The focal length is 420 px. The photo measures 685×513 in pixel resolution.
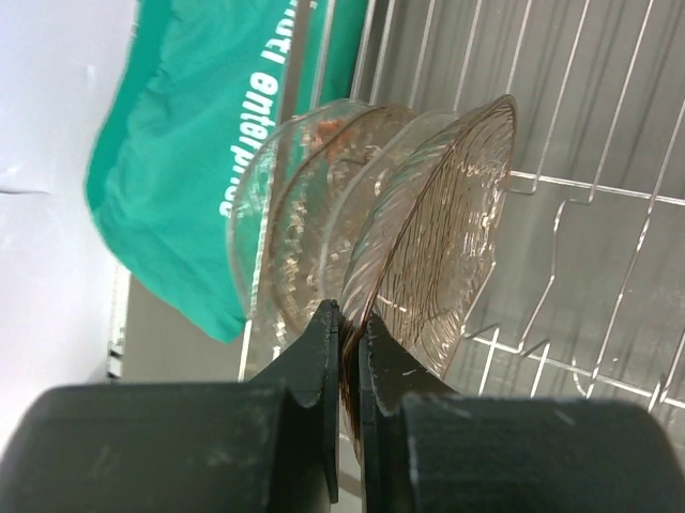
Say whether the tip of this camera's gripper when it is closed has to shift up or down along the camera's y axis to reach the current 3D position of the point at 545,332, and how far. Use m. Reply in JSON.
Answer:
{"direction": "down", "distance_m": 0.032}

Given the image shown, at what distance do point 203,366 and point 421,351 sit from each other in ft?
0.998

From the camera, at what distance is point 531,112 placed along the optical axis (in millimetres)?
271

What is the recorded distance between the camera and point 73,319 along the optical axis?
50.4cm

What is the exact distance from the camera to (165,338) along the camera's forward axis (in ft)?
1.448

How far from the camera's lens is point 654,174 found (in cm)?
24.6

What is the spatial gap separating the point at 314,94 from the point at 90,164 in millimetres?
282

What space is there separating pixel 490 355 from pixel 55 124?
473mm

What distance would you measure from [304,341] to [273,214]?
122mm

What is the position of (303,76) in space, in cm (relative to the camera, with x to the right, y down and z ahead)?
(-2.5, -10.2, 23.4)

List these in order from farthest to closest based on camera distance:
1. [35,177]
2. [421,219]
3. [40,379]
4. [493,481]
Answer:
1. [40,379]
2. [35,177]
3. [421,219]
4. [493,481]

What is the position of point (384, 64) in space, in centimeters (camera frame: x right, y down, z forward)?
(2.7, -14.3, 30.9)

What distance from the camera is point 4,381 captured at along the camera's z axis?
456 mm

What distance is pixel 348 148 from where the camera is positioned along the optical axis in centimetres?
22.5

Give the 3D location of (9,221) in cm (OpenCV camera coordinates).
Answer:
(-34.1, -3.6, 41.6)

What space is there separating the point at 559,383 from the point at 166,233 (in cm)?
34.2

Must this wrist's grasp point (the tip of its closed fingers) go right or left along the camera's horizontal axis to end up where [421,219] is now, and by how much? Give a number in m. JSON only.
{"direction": "right", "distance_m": 0.027}

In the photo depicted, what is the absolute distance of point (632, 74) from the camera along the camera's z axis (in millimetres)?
246

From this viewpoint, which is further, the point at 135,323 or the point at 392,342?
the point at 135,323

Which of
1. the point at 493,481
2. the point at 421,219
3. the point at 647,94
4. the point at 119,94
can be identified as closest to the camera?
the point at 493,481

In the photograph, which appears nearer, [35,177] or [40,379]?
[35,177]

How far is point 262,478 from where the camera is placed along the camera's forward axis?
30mm

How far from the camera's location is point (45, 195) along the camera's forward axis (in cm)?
43.9

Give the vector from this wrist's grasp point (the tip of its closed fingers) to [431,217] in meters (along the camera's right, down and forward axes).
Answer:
(0.032, -0.035, 0.017)

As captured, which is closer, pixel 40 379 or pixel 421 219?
pixel 421 219

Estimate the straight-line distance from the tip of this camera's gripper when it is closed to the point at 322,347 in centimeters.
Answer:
5.1

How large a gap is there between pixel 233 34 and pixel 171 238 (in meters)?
0.181
